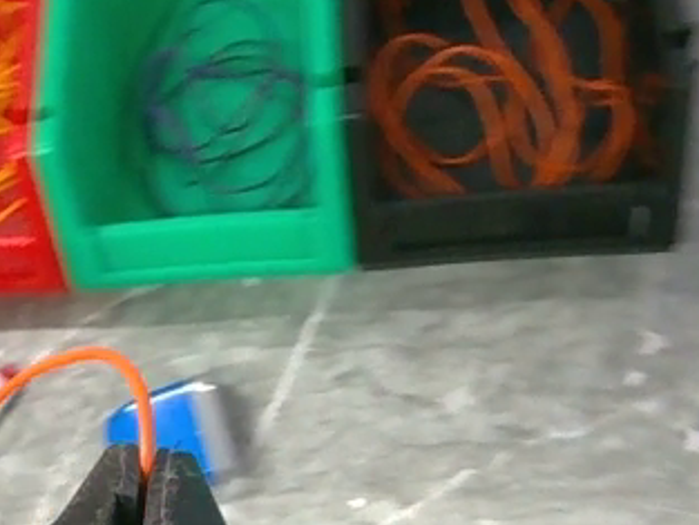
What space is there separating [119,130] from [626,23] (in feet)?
0.721

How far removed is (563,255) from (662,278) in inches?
1.83

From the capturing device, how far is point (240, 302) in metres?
0.429

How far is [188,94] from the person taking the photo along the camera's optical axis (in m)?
0.464

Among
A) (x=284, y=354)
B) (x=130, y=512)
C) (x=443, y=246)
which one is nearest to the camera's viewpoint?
(x=130, y=512)

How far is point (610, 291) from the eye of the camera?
0.412m

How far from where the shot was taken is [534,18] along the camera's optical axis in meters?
0.452

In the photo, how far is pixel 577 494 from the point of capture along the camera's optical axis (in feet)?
1.258

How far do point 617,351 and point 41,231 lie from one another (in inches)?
9.39

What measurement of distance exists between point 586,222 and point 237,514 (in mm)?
179

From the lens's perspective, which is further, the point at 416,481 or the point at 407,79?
the point at 407,79

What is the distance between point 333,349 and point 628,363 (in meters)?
0.116

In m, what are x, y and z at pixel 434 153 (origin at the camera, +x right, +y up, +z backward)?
(0.034, 0.046, -0.434)

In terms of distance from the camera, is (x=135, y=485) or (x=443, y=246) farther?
(x=443, y=246)

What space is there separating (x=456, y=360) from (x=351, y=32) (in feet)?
0.450

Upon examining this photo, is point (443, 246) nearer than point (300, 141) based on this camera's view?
Yes

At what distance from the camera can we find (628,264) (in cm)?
41.5

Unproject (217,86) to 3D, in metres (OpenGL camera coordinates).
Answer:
(-0.064, 0.083, -0.464)

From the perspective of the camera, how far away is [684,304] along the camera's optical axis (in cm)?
40.6

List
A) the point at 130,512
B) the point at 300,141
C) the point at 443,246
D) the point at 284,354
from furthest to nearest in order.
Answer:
1. the point at 300,141
2. the point at 284,354
3. the point at 443,246
4. the point at 130,512

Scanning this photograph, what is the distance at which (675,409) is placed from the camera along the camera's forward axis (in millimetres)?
392

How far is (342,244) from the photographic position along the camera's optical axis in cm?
39.2

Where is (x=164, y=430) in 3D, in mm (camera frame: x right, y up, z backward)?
(-76, -68, -386)
